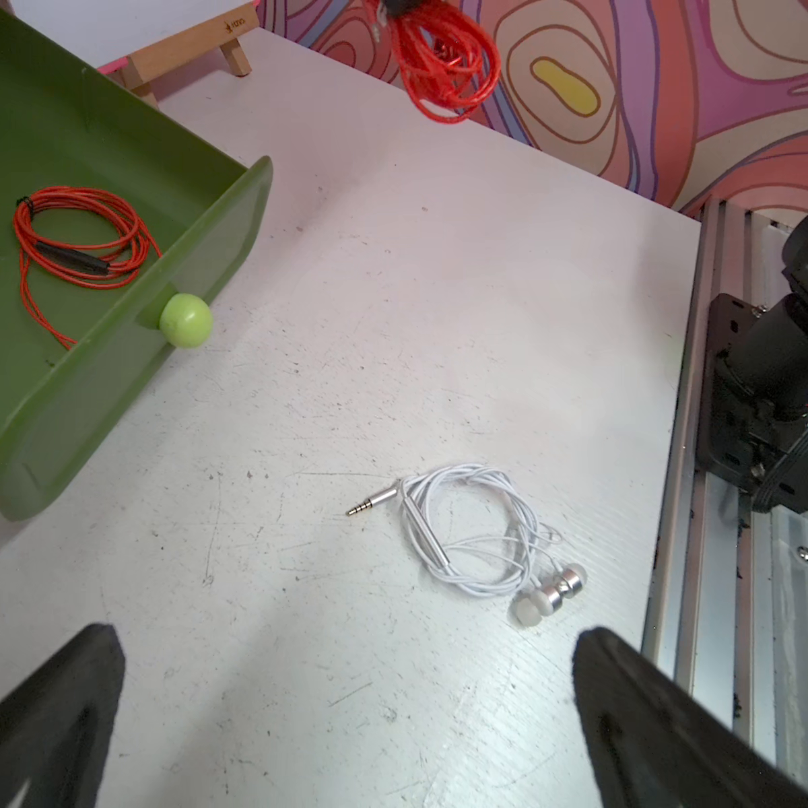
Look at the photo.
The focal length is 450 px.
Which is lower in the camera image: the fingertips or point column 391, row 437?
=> The fingertips.
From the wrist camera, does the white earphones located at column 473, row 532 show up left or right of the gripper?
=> Right.
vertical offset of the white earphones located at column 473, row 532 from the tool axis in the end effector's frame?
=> 9.0 cm down.
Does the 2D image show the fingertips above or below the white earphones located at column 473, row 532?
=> Below.
